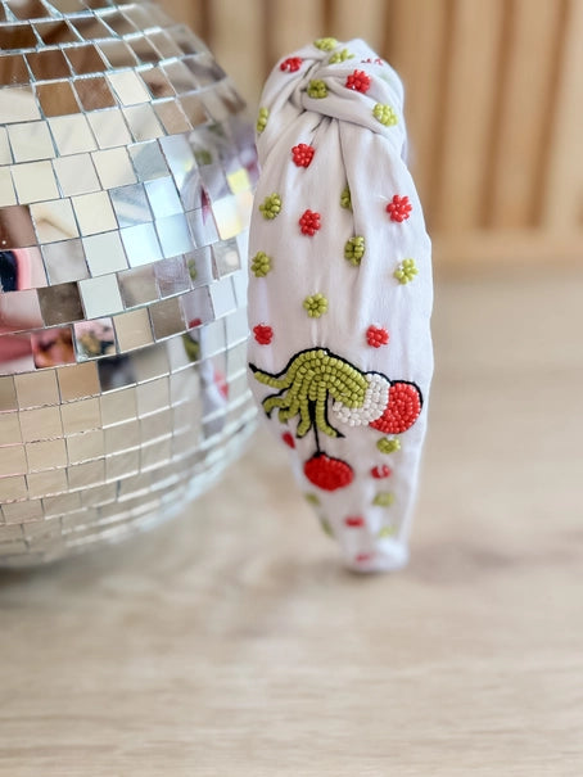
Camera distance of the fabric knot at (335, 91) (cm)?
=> About 38.2 cm from the camera.
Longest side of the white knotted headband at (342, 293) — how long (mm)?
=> Best guess, 148 mm.
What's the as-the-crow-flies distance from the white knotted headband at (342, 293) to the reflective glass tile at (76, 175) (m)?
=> Just about 0.079 m.
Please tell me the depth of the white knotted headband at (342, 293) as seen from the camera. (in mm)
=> Approximately 374 mm.
